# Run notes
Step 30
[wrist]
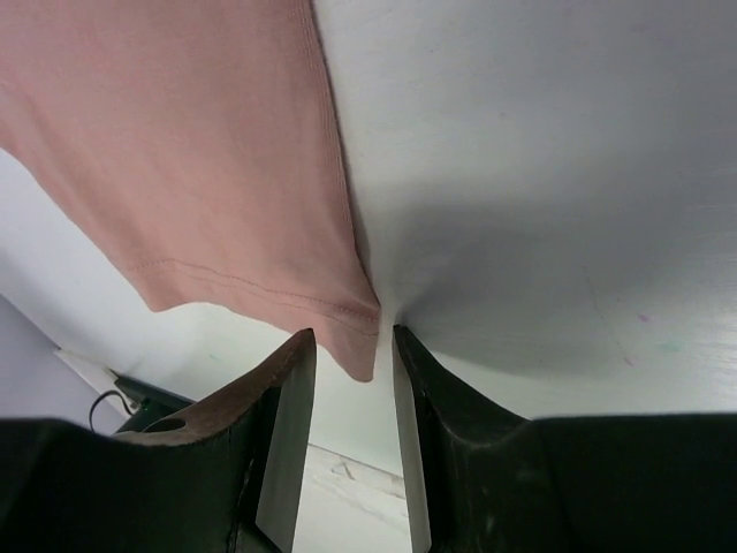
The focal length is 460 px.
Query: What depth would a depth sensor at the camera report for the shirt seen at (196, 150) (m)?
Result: approx. 0.140 m
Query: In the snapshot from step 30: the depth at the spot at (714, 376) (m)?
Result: approx. 0.095 m
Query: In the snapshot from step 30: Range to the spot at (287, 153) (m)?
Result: approx. 0.120 m
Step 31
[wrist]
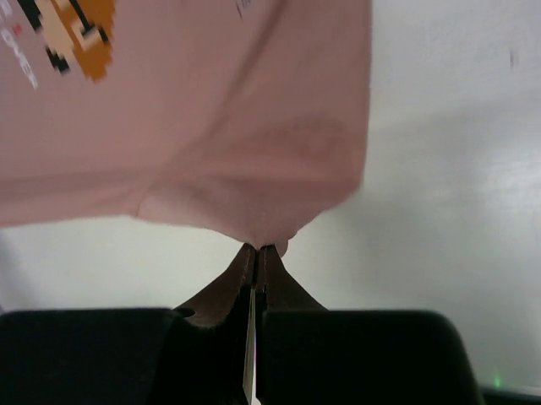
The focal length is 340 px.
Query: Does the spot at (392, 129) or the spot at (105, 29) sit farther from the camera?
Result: the spot at (105, 29)
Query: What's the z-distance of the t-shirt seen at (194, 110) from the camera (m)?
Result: approx. 0.264 m
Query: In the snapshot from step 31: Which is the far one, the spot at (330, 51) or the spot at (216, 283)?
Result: the spot at (330, 51)
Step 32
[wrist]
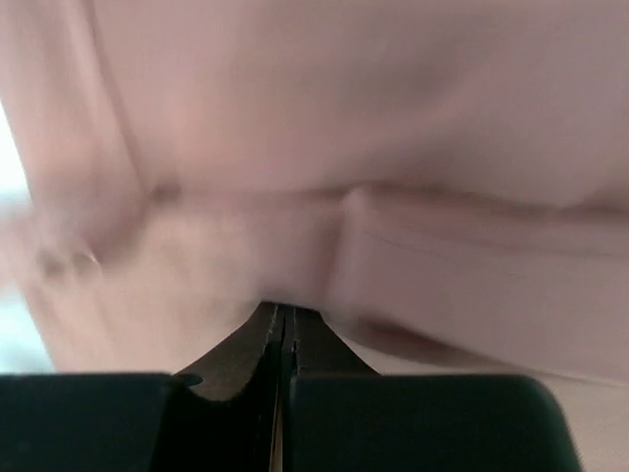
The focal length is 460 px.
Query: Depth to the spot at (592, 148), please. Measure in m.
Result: approx. 0.101 m
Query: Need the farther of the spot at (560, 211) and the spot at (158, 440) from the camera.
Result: the spot at (560, 211)
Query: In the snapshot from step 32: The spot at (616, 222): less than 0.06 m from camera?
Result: no
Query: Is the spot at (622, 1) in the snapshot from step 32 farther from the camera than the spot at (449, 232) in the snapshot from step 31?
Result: no
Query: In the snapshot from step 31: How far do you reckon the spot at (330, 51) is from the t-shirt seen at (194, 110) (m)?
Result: approx. 0.116 m
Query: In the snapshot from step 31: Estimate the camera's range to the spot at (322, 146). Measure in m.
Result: approx. 0.235 m
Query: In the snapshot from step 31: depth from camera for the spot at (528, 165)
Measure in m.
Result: approx. 0.191 m
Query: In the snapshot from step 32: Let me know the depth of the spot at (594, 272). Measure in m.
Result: approx. 0.110 m
